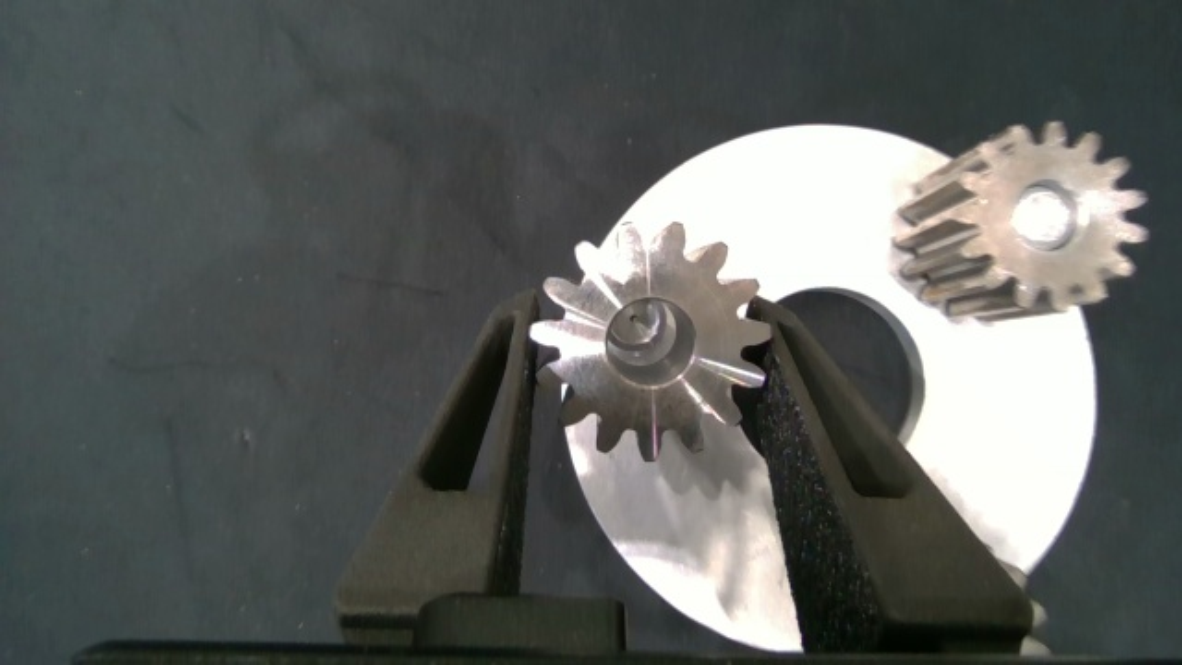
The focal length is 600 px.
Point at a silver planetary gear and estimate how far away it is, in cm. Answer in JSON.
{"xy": [651, 335], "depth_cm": 11.0}
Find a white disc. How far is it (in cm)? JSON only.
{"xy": [795, 193], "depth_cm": 15.7}
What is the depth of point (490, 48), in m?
0.170
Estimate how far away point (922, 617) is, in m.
0.064
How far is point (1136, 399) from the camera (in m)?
0.161
